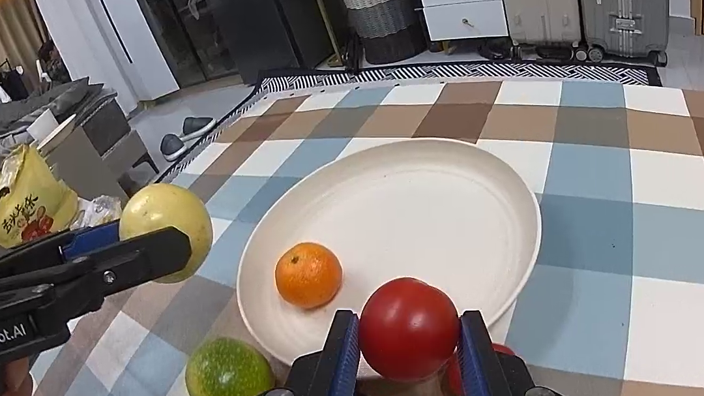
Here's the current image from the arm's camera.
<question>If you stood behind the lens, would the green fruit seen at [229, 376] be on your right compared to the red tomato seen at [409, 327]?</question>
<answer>no</answer>
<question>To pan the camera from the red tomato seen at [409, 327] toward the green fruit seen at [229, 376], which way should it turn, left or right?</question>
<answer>left</answer>
